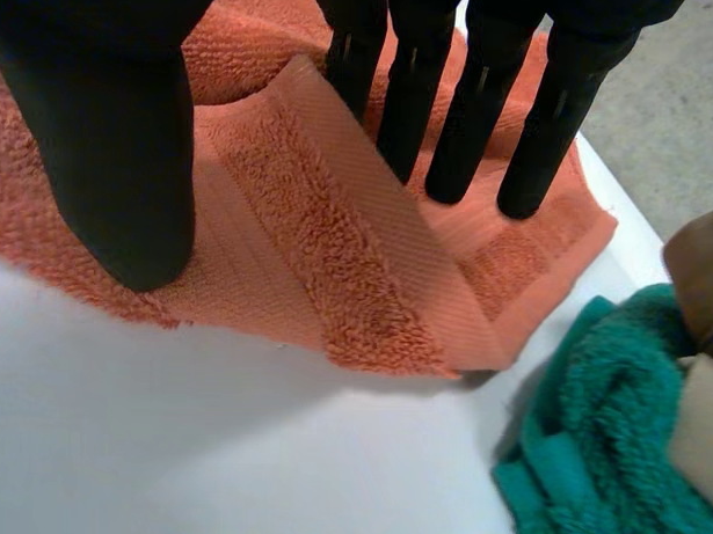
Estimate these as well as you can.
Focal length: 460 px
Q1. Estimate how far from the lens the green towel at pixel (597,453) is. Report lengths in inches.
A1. 5.0 in

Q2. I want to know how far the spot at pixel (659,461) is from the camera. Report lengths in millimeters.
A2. 120 mm

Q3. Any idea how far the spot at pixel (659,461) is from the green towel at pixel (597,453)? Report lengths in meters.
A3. 0.014 m

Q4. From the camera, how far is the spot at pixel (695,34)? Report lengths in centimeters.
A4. 41.4 cm

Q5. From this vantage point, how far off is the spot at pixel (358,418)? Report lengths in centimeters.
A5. 12.9 cm

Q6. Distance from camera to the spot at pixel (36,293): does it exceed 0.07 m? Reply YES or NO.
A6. YES

